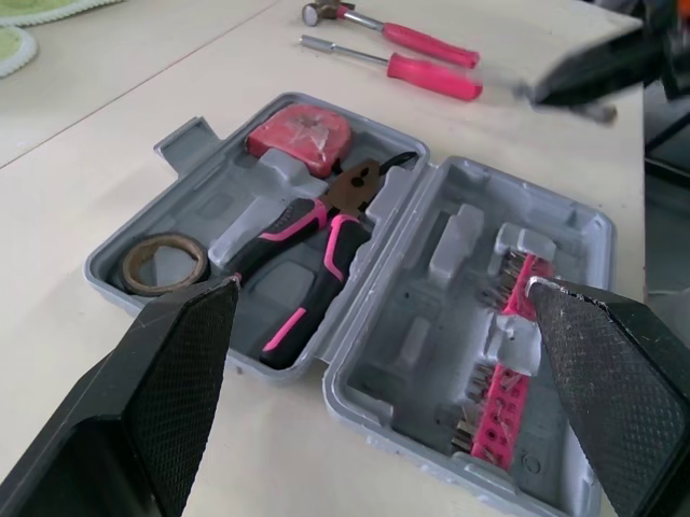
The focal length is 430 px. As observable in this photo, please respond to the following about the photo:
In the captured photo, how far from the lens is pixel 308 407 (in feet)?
0.621

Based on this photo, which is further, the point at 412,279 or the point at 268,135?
the point at 268,135

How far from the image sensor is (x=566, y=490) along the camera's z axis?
0.176 metres

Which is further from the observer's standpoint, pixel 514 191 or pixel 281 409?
pixel 514 191

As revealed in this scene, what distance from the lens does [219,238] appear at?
226 millimetres

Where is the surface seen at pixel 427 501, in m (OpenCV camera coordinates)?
(0.033, 0.099, 0.172)

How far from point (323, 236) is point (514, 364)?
0.410 feet

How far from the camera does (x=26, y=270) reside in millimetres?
210

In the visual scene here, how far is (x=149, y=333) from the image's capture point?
6.8 centimetres

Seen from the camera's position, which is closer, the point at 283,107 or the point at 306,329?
the point at 306,329

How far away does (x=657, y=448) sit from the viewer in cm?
6.1

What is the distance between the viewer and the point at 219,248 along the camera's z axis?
0.223 meters

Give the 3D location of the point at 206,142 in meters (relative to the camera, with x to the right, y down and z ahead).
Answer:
(-0.086, -0.071, 0.260)

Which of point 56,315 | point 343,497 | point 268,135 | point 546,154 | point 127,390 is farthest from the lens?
point 546,154

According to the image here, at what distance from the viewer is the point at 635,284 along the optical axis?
26.5 centimetres

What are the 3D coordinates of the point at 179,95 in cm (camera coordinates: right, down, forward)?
(-12.8, -12.5, 32.3)

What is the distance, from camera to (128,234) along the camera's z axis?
0.711 feet

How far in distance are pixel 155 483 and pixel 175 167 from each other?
0.211 metres

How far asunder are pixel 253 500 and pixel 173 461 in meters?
0.116

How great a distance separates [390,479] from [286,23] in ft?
1.370

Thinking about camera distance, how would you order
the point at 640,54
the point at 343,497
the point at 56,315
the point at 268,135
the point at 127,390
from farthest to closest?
the point at 268,135 > the point at 640,54 > the point at 56,315 > the point at 343,497 > the point at 127,390
